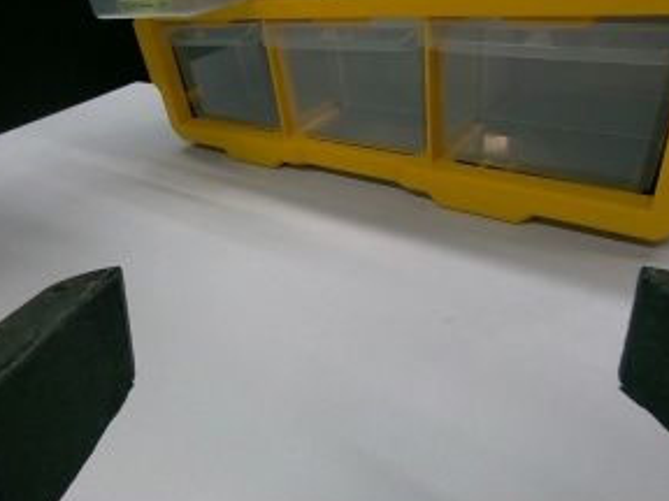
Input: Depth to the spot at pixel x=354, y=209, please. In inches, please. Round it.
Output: 13 in.
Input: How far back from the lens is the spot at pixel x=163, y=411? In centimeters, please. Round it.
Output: 21 cm.
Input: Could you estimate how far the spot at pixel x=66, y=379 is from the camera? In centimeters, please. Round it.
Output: 7 cm.
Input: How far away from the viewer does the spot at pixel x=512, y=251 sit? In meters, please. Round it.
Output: 0.26 m.
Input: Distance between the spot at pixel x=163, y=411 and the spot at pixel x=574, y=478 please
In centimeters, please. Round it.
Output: 15 cm.
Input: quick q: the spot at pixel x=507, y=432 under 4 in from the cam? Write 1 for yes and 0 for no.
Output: 0
